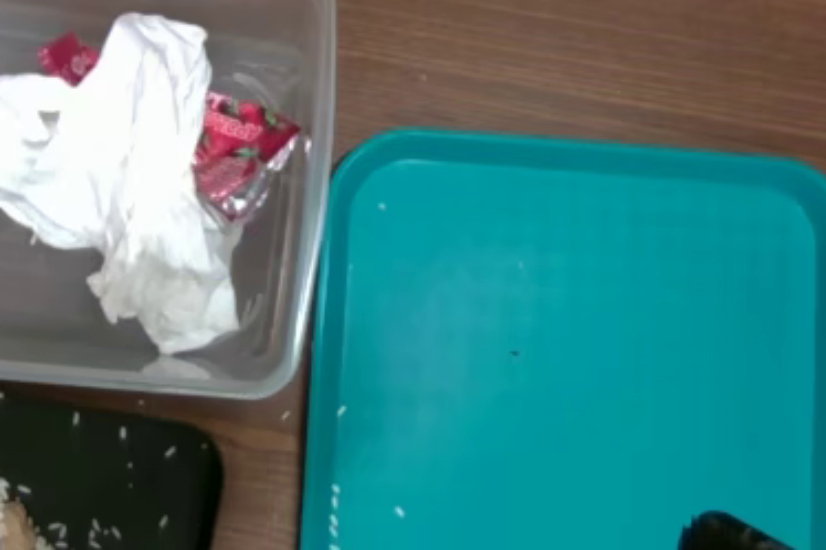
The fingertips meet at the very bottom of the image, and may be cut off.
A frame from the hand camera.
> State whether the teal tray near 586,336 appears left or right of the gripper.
right
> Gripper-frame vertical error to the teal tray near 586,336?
12.9cm down
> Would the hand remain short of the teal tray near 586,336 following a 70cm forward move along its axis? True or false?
false
